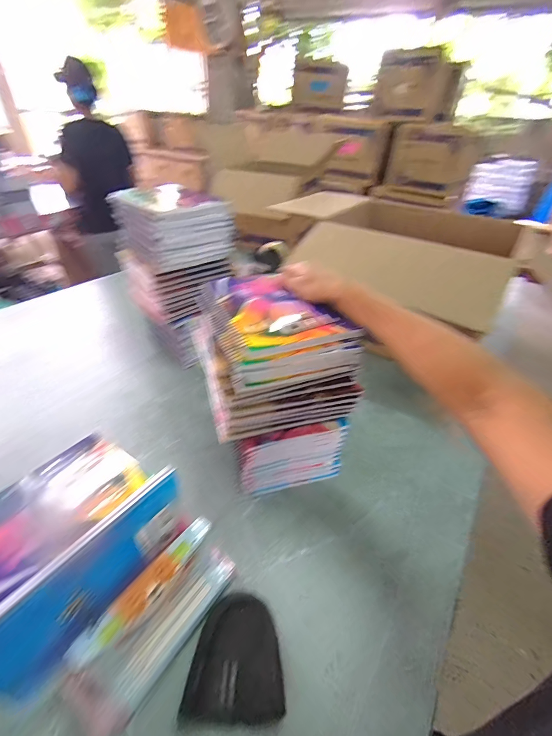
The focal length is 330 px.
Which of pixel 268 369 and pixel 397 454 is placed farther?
pixel 397 454

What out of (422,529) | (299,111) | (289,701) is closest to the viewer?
(289,701)

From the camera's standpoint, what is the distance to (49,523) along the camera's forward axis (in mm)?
411

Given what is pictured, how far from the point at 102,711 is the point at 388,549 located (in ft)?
1.227

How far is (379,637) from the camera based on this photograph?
0.395 meters

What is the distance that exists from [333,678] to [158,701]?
0.603 ft

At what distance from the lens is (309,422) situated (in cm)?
48.2

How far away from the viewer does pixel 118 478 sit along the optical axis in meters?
0.467

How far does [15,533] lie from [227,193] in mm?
1479

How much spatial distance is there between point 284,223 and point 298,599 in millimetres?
1267

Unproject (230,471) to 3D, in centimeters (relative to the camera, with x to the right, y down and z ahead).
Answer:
(-7.6, 17.2, 54.9)

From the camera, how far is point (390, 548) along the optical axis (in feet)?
1.578

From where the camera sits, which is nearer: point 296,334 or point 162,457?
point 296,334

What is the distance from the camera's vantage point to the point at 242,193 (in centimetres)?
145.9

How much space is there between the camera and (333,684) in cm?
35.8

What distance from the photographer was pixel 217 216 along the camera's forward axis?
0.684 metres

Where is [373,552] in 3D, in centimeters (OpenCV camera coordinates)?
(14.0, 26.4, 47.3)

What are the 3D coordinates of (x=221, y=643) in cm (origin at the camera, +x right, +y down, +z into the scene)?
(-6.1, 30.9, 37.0)

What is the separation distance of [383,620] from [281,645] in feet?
0.435

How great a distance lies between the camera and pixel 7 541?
15.50 inches

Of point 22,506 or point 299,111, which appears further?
point 299,111

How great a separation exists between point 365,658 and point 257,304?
44.0 cm

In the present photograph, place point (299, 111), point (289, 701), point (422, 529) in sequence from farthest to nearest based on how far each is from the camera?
point (299, 111), point (422, 529), point (289, 701)
